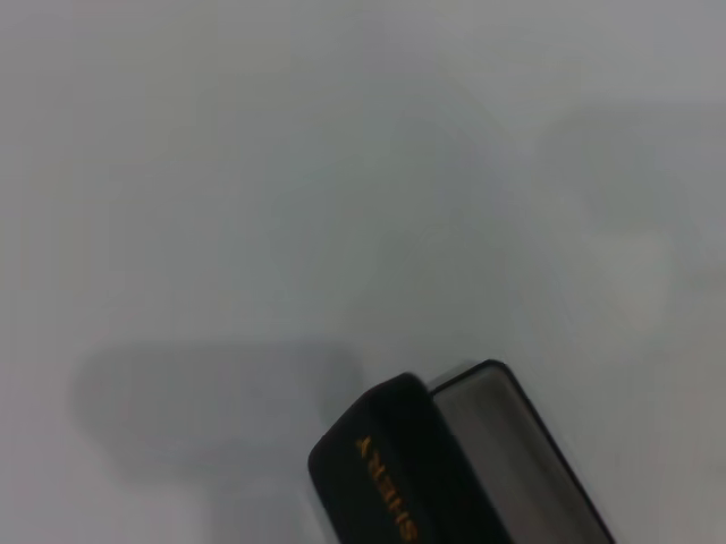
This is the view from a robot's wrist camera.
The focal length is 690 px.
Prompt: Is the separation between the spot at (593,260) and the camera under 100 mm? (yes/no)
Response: No.

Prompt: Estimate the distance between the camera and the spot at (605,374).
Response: 255 mm.

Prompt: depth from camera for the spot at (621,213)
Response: 276 mm.

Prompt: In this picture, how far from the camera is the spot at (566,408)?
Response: 251 mm.

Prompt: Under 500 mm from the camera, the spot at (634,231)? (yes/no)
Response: Yes.

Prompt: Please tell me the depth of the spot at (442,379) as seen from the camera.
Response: 255 mm.

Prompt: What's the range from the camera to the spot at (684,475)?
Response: 243 mm.

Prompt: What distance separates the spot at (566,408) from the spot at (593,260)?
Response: 59 mm.

